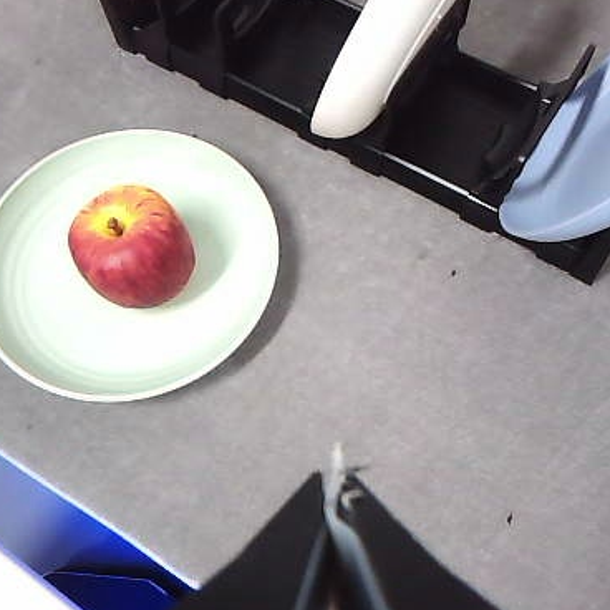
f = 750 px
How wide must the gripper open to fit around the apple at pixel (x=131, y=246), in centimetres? 6.8
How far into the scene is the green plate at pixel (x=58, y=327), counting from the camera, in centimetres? 48.8
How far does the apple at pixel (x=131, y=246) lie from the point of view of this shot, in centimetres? 44.0
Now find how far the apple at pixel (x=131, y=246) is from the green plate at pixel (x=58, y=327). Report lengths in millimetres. 90
